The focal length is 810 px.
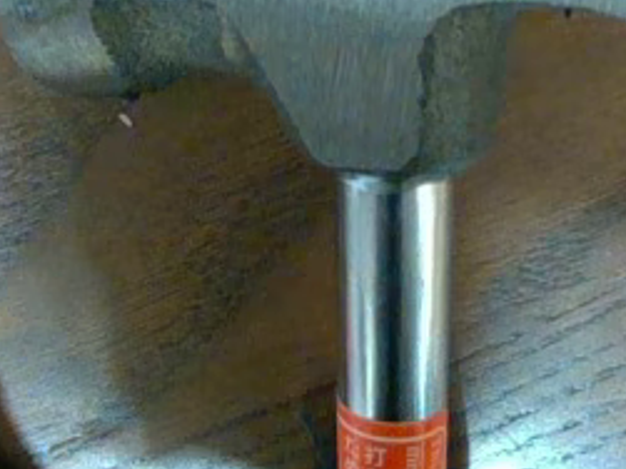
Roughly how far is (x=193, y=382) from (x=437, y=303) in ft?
0.106

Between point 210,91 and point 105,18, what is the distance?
13mm

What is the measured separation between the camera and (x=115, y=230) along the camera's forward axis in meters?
0.086

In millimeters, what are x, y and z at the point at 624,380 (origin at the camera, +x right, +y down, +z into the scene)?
(35, 17, 89)

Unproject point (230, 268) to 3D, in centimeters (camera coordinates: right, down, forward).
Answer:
(-0.9, 0.4, 8.7)

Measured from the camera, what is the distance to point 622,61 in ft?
0.255

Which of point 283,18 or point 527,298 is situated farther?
point 527,298

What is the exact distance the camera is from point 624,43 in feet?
0.253

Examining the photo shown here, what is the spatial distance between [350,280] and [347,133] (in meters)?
0.014

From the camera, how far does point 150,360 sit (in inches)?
3.59

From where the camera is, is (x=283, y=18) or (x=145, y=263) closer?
(x=283, y=18)

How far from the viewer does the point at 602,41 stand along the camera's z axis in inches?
3.05

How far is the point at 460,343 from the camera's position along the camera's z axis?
3.48 inches

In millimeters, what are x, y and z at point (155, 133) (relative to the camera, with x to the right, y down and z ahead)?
(-16, -10, 83)

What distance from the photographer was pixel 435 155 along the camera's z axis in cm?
6.8

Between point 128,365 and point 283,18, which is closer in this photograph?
point 283,18

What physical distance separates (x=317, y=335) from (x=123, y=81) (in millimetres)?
34

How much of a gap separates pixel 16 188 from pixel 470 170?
0.153 feet

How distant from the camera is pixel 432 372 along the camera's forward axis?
7.5 cm

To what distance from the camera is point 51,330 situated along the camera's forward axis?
0.091m

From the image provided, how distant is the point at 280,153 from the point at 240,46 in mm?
17
